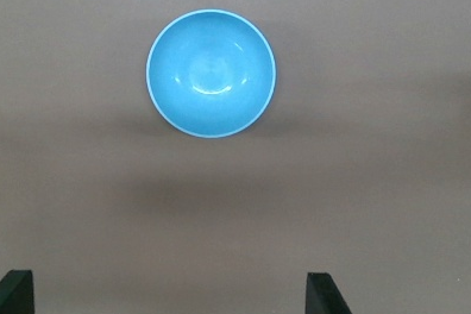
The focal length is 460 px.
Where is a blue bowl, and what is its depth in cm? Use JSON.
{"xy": [212, 68], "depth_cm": 53.1}
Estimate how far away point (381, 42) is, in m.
0.531
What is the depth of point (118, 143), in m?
0.558
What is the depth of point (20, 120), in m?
0.556
